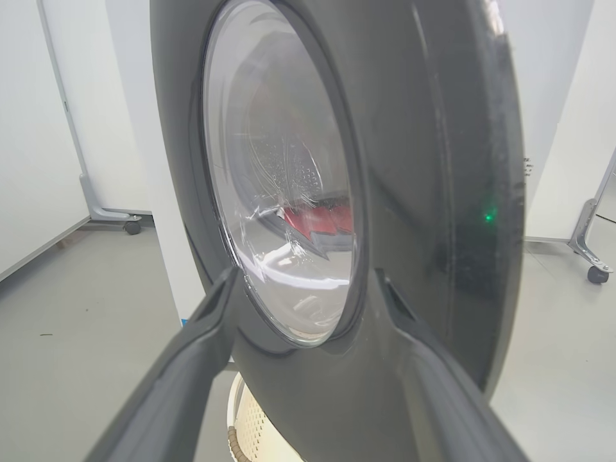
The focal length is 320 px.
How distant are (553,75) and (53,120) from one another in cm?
121.0

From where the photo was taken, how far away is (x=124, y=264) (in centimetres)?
100.8

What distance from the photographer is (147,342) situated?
2.360ft

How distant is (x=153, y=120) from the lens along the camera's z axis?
1.423 feet

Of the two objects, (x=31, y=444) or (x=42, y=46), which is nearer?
(x=31, y=444)

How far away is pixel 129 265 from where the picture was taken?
1.002m

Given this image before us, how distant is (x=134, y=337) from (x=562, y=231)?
4.301 feet

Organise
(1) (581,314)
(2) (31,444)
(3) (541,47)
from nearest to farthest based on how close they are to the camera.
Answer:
1. (3) (541,47)
2. (2) (31,444)
3. (1) (581,314)

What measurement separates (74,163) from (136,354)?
2.308ft

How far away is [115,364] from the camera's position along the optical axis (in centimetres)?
66.9

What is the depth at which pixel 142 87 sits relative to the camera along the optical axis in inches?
16.12

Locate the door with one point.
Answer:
[414, 193]

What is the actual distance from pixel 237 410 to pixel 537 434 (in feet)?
1.681

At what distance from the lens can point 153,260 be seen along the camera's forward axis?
1030 mm

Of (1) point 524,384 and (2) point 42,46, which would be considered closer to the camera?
(1) point 524,384

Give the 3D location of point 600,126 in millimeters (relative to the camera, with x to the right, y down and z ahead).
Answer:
(838, -299, 852)

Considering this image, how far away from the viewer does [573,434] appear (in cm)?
52.4

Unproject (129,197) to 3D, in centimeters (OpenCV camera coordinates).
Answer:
(-61.9, -11.6, 109.3)
